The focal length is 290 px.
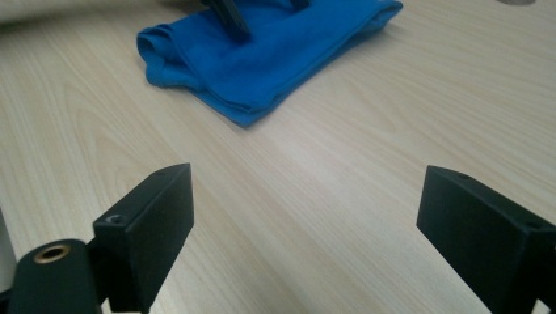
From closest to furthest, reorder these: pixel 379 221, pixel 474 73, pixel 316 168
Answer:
pixel 379 221 → pixel 316 168 → pixel 474 73

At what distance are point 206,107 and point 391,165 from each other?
146 millimetres

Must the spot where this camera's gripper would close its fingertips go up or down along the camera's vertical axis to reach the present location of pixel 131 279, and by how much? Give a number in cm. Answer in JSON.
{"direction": "down", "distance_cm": 2.1}

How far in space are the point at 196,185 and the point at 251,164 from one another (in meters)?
0.04

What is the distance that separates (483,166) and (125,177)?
0.24 m

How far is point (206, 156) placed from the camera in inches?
7.83

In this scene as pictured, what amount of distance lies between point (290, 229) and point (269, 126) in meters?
0.08

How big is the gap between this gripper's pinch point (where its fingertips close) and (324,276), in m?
0.07

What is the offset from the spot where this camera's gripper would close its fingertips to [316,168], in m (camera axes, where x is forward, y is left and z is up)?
(0.078, -0.017, -0.001)

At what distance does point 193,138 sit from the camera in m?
0.21

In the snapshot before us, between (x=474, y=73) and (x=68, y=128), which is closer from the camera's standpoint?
(x=68, y=128)

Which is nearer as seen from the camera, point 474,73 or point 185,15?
point 474,73

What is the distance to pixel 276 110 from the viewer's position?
0.737 ft

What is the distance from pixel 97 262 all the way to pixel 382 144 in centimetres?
18.2

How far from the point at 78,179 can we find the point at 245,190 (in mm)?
114

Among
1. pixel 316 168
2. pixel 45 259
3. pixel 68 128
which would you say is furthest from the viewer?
pixel 68 128

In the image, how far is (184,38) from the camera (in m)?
0.25

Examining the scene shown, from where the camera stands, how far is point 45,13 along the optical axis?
334 mm

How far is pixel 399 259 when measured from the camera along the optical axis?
0.15 metres

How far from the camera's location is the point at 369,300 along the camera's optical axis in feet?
0.47

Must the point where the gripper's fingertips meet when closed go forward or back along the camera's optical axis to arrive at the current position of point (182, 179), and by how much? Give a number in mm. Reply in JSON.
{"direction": "back", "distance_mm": 22}

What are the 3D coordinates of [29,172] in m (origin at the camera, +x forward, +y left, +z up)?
(0.194, 0.171, -0.011)

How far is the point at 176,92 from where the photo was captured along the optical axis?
240mm

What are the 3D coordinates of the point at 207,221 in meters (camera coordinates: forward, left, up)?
(0.169, 0.041, -0.039)

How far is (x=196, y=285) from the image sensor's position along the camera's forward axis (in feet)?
0.48

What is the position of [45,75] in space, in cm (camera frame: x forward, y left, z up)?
(26.2, 21.5, 7.6)

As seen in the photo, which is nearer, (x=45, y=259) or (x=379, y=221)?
(x=45, y=259)
